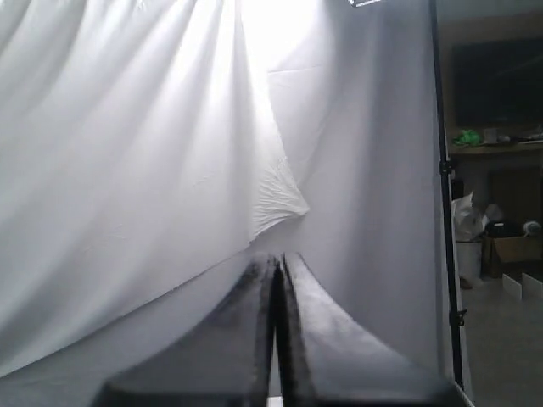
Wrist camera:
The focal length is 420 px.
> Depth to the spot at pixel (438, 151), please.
Maybe 1.18 m.
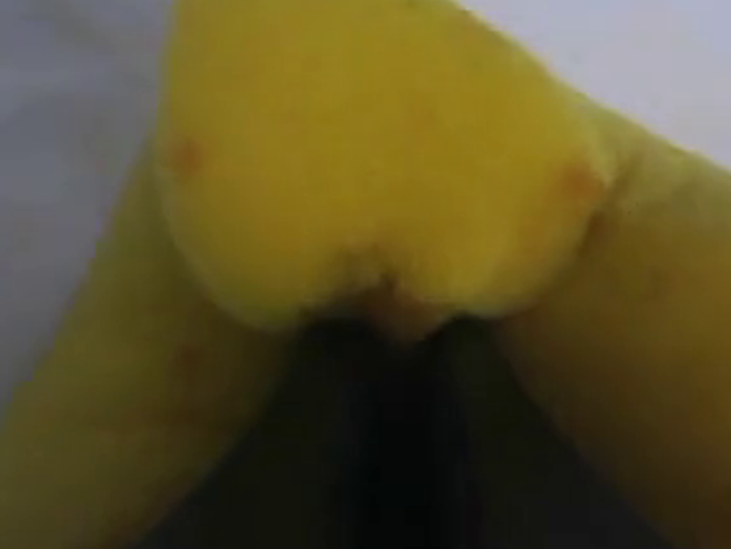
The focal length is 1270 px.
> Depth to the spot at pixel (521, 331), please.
Maybe 0.13 m.
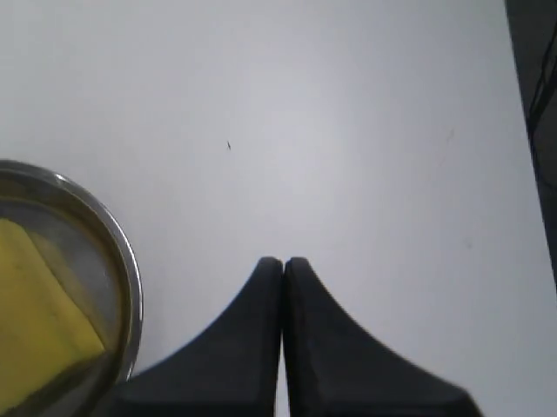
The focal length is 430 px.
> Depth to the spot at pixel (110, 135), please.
Maybe 0.38 m.
